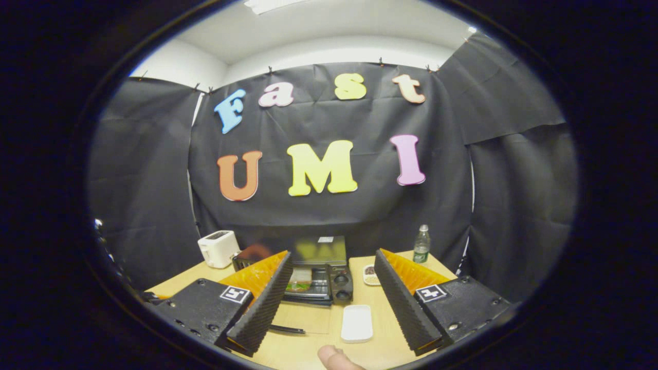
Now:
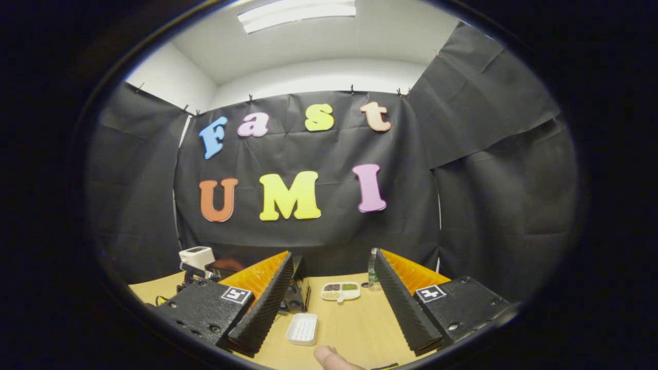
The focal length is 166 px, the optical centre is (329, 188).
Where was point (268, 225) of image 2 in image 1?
[298, 201]
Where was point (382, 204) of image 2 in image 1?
[421, 178]
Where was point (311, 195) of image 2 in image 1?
[346, 166]
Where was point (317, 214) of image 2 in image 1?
[354, 186]
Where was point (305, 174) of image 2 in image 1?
[339, 144]
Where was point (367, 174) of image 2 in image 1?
[405, 145]
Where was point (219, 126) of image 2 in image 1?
[236, 99]
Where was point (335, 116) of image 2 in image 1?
[367, 85]
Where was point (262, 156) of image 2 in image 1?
[289, 126]
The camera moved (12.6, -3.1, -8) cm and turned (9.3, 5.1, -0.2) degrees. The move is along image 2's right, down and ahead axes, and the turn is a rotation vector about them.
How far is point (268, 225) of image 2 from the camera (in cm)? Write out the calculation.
In image 1: (298, 201)
Lens distortion: too large to triangulate
Estimated depth ≈ 96.0 cm
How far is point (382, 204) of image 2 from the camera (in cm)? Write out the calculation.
In image 1: (421, 178)
Lens distortion: too large to triangulate
Estimated depth ≈ 99.5 cm
